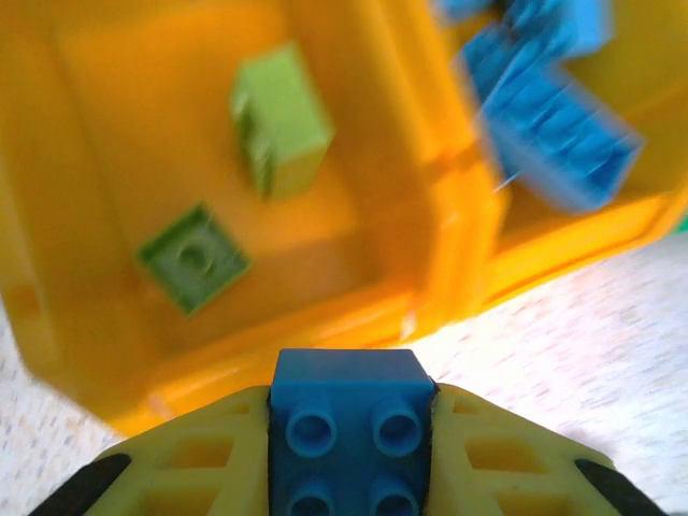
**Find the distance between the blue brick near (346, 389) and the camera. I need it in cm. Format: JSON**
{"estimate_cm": 7.8}

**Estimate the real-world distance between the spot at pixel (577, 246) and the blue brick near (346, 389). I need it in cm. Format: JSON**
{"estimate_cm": 13.9}

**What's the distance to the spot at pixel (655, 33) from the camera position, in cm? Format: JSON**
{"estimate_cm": 16.2}

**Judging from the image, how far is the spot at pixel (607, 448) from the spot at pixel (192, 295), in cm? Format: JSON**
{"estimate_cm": 21.7}

